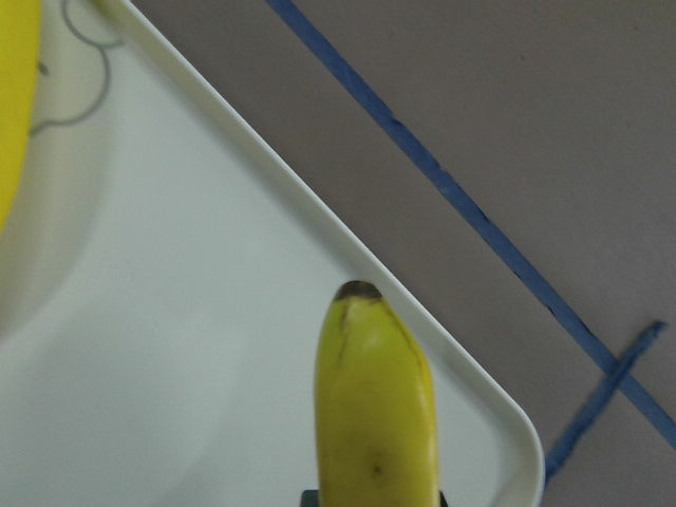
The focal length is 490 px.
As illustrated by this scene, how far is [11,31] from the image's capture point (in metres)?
0.17

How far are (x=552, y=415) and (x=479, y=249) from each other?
0.288ft

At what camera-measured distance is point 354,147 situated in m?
0.23

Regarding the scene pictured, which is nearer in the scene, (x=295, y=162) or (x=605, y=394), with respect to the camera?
(x=295, y=162)

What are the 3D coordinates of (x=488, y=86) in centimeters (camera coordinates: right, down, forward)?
(7.6, -8.7, 25.0)

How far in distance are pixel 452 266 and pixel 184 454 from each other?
14.4 centimetres

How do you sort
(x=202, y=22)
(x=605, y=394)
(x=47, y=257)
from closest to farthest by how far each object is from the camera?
(x=47, y=257)
(x=202, y=22)
(x=605, y=394)

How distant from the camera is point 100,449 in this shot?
7.59 inches

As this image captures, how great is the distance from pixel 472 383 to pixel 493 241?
0.227 ft

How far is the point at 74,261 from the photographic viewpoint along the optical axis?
199 mm

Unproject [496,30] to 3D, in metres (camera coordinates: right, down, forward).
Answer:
(0.082, -0.118, 0.255)

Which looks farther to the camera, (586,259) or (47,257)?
(586,259)

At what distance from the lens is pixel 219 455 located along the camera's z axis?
0.661ft

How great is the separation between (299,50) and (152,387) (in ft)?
0.54

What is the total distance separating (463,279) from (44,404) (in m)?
0.18

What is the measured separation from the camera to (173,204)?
20.9 centimetres

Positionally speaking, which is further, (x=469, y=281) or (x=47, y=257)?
(x=469, y=281)

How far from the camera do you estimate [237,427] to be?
204 mm

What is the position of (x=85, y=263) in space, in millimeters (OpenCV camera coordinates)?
(-103, 3, 199)

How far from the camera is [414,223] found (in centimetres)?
23.3

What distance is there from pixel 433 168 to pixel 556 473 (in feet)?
0.52

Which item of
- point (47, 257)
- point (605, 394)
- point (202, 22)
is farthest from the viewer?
point (605, 394)

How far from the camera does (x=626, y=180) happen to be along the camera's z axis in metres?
0.26
